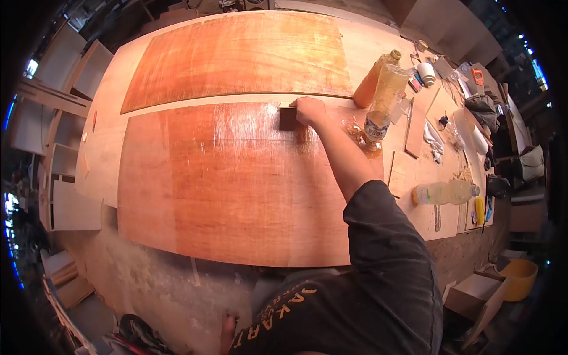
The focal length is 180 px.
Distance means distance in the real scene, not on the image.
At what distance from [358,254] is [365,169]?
0.607ft

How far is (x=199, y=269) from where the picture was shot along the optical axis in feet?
4.457

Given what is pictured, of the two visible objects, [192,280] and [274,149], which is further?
[192,280]

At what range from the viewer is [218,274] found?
53.82 inches

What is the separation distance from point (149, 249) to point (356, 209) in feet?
6.210

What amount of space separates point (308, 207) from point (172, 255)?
1.416 meters

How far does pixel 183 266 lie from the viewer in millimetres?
1333

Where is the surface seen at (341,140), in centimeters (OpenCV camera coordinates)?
(14.2, -9.1, 41.1)

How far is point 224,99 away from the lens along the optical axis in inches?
25.66

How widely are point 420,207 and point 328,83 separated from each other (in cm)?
66.5

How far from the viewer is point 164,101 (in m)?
0.653

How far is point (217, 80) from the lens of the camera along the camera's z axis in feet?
2.163

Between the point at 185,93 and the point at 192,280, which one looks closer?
the point at 185,93

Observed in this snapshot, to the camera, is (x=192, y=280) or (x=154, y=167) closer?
(x=154, y=167)

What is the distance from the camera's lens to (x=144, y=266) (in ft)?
4.375

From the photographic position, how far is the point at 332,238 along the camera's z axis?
1.966 ft

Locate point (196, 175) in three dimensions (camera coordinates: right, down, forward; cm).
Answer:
(-31.4, -1.2, 62.2)

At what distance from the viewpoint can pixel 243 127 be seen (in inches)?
25.22

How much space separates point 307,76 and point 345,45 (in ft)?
1.024

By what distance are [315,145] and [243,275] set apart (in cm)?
127.6

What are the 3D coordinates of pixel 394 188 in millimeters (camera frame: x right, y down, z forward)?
(449, 38, 626)
